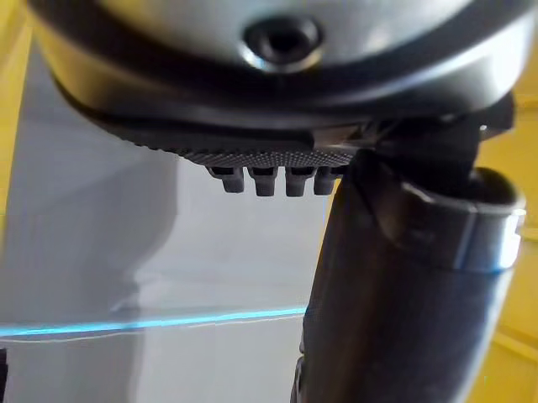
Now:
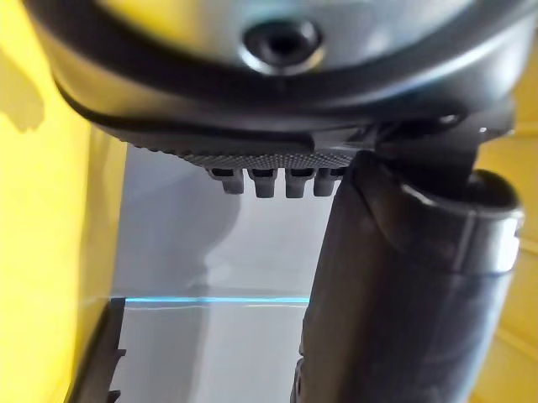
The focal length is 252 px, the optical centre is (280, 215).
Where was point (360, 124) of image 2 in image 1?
on the gripper
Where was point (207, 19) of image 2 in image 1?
moved
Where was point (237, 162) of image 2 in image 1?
on the gripper
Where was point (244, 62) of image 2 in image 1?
moved
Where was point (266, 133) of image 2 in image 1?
on the gripper
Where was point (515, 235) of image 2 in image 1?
on the gripper
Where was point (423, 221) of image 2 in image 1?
on the gripper
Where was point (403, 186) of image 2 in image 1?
on the gripper
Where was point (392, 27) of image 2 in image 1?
moved
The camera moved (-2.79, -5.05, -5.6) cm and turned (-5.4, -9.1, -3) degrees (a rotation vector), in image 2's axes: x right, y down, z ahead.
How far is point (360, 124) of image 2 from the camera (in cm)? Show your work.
Same point in image 1: it moves with the camera, so can't triangulate
Depth by eye ≈ 5.1 cm
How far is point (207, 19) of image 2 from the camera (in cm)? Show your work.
Same point in image 1: it moved, so can't triangulate
Depth by eye ≈ 4.1 cm
